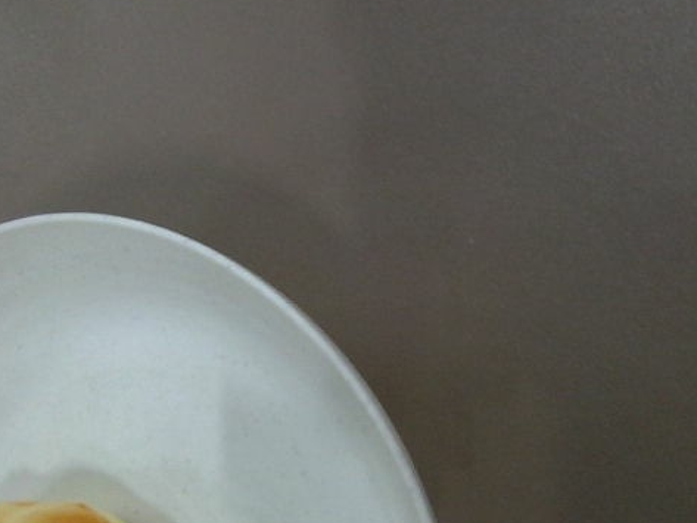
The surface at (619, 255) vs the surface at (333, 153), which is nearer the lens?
surface at (619, 255)

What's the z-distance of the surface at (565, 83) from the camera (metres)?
0.184

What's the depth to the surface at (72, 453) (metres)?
0.202

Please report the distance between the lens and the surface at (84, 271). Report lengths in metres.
0.189

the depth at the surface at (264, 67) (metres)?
0.222

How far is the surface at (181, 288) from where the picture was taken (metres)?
0.183

